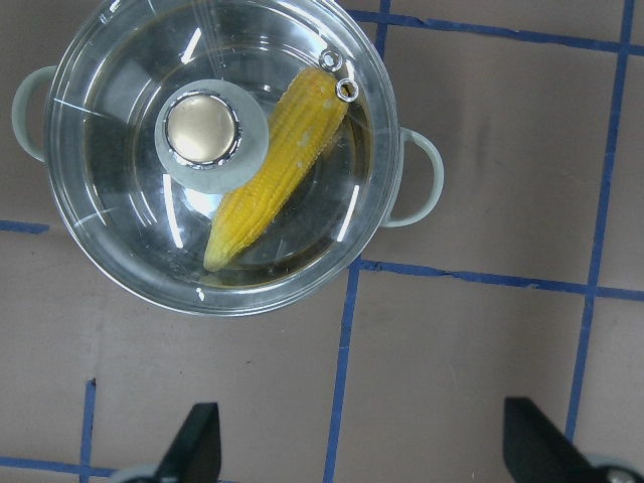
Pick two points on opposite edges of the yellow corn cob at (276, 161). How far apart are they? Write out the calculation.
True span ~ 18.1 cm
Endpoints: (205, 268), (333, 76)
Span in the image = sqrt((333 - 205)**2 + (268 - 76)**2) = 231 px
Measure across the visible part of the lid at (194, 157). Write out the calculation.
True span ~ 24.0 cm
Endpoints: (46, 157), (395, 157)
Span in the image = 395 - 46 = 349 px
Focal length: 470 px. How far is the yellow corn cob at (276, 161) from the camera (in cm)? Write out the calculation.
Distance from the camera = focal length * true span / span in the image = 470 * 18.1 / 231 = 36.8 cm
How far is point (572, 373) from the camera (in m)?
0.47
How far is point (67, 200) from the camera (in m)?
0.32
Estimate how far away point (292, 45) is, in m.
0.38
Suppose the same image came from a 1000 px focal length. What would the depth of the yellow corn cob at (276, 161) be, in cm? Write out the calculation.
Distance from the camera = focal length * true span / span in the image = 1000 * 18.1 / 231 = 78.4 cm
